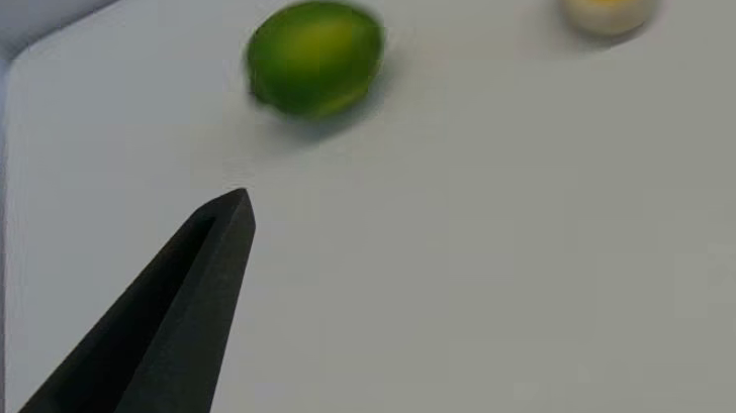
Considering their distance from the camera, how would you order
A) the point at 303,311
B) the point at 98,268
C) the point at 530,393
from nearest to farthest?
the point at 530,393
the point at 303,311
the point at 98,268

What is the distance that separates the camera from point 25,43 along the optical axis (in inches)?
23.32

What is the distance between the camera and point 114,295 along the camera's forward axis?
43.3 cm

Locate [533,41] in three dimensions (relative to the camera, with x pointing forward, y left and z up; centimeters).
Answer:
(39.9, -10.3, 10.2)

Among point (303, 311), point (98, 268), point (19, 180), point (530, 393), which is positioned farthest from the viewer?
point (19, 180)

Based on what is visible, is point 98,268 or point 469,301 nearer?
point 469,301

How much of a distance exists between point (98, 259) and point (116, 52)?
18.0cm

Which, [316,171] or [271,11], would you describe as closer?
[316,171]

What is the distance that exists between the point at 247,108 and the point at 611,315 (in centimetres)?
28.3

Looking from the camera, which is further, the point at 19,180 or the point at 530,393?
the point at 19,180

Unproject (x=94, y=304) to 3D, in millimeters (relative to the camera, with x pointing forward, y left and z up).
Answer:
(439, 171, -63)

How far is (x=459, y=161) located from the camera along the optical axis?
381mm

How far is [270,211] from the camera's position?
1.373ft

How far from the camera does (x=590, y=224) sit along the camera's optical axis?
33.2 centimetres

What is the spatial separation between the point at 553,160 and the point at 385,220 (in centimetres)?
10.2

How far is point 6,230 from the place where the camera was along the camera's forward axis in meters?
0.503

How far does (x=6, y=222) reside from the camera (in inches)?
19.93

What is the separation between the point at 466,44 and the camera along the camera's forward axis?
41.8 centimetres

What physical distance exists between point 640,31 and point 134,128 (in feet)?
1.159

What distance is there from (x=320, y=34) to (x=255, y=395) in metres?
0.206

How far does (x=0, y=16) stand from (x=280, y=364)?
0.397 m

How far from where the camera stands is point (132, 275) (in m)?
0.435

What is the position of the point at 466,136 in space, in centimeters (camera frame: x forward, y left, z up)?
(38.7, -6.0, 4.1)
